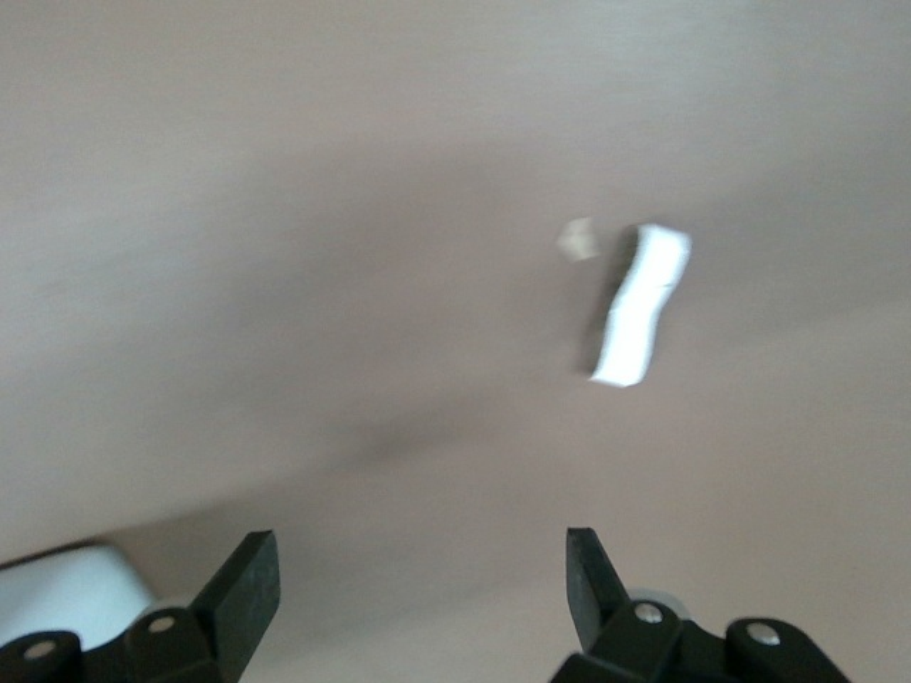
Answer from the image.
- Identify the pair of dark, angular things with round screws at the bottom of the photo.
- The gripper's black fingers
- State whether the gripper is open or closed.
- The gripper is open.
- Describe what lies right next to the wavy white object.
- A small, pale scrap lies just to the left of the wavy white object.
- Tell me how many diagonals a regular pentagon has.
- A regular pentagon has five diagonals.
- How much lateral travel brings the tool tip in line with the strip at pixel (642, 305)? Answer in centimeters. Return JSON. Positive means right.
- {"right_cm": 9.6}
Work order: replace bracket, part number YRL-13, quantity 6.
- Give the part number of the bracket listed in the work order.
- The bracket's part number is YRL-13.
